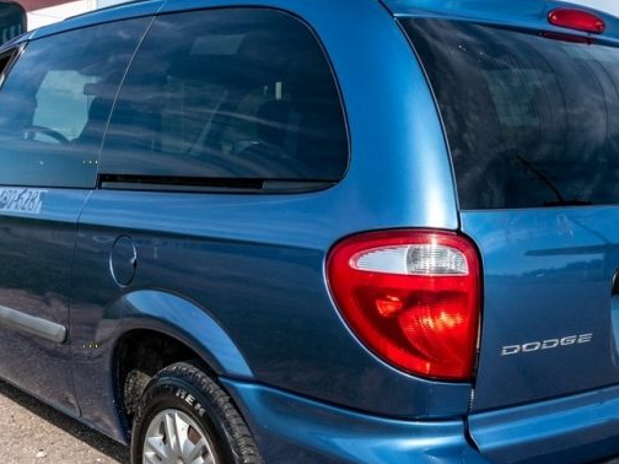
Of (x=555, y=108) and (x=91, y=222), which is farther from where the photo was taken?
(x=91, y=222)

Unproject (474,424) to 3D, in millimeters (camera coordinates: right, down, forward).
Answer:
(410, 476, 2125)

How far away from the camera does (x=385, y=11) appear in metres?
2.43

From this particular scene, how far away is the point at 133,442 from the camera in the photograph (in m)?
3.01

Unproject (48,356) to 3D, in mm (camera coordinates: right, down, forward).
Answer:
(-1031, 493, 3439)

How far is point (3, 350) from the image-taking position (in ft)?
12.5

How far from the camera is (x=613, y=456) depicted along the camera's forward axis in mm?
2401

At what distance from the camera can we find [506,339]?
2.14 meters

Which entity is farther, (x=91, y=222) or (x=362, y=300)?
(x=91, y=222)

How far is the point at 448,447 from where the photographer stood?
2090 millimetres

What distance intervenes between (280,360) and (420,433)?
448 millimetres

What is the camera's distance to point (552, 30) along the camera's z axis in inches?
104

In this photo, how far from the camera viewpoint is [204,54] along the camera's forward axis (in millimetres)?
2924

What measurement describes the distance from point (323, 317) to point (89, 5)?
804 cm

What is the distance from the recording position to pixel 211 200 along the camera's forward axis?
263 centimetres

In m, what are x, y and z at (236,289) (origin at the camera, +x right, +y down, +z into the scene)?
(-0.21, 0.16, 2.46)

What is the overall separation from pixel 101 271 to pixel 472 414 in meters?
1.45

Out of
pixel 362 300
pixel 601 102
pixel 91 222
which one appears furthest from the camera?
pixel 91 222

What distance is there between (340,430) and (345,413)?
0.16ft

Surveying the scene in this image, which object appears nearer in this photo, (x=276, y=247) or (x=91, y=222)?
(x=276, y=247)

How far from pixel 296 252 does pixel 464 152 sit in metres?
0.51

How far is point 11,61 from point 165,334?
1909 mm

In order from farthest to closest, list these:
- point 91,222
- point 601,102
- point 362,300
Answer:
point 91,222 → point 601,102 → point 362,300
